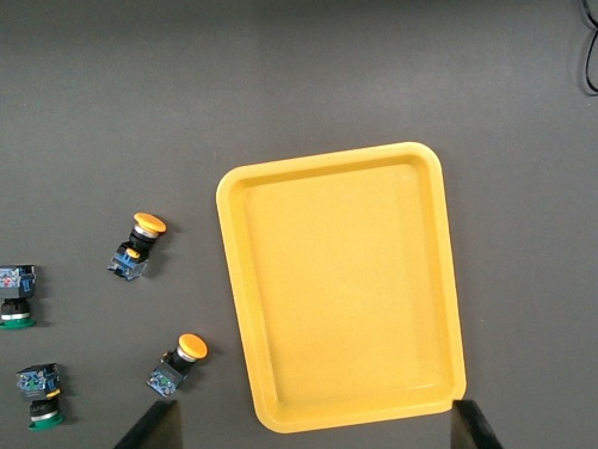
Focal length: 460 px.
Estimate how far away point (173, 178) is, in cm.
56.7
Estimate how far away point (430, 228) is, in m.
0.561
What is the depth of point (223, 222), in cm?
54.1
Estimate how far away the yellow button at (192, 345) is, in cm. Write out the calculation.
Actual size ≈ 3.8 cm
Endpoints: (180, 336), (204, 355)
Apparent size = sqrt((204 - 180)^2 + (355 - 336)^2) = 31 px
Distance = focal length * actual size / apparent size = 460 * 3.8 / 31 = 56.4 cm
